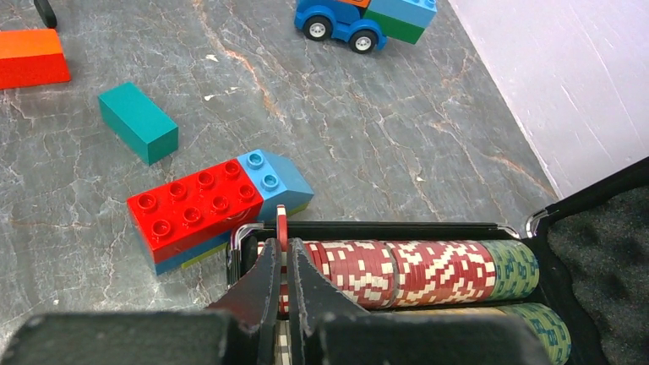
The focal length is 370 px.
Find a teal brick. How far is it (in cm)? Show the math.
Location: (133, 116)
Opposite edges: (108, 91), (170, 153)
Span in pixels = sqrt((170 - 108)^2 + (153 - 91)^2) = 88 px
Physical span: about 5.5 cm
Distance from the camera = focal length * physical span / span in pixels = 370 * 5.5 / 88 = 23.1 cm
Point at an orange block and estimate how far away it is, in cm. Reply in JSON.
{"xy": [18, 57], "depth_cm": 23.3}
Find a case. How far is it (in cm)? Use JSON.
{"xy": [585, 236], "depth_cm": 23.1}
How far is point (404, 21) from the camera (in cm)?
35.3
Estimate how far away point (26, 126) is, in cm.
23.8
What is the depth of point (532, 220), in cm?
25.4
